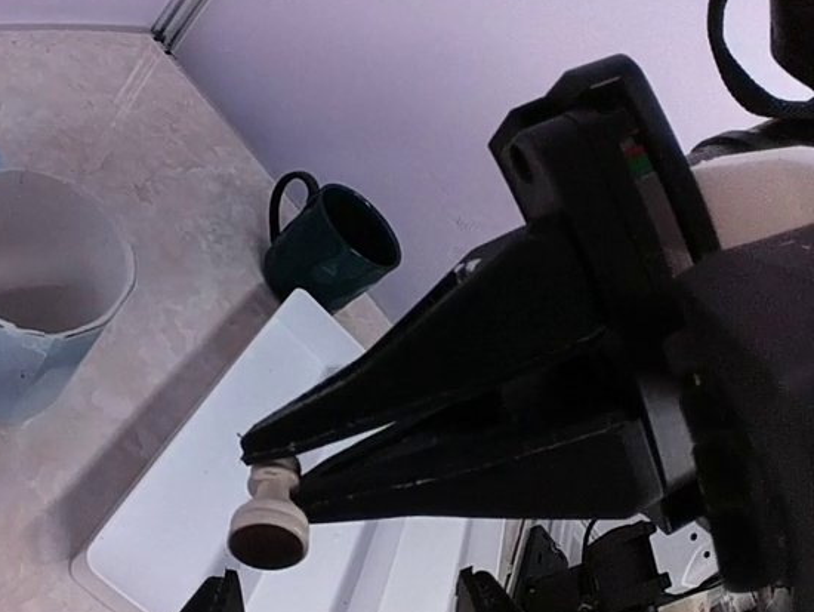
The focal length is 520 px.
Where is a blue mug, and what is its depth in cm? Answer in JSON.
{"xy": [22, 301], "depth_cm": 23.6}
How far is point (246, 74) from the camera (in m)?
0.58
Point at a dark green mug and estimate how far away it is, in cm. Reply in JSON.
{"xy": [338, 246], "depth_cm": 38.8}
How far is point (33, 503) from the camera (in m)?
0.22
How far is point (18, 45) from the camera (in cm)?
36.7
